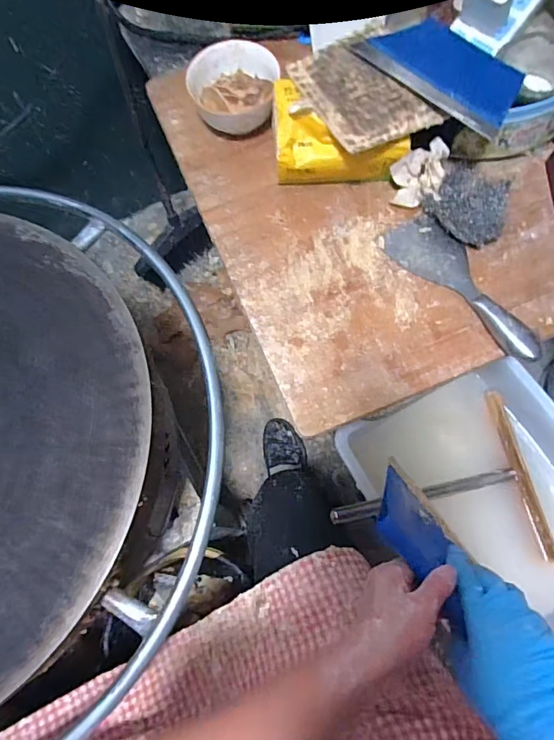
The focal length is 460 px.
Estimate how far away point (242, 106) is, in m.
0.56
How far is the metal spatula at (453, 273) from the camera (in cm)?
51.9
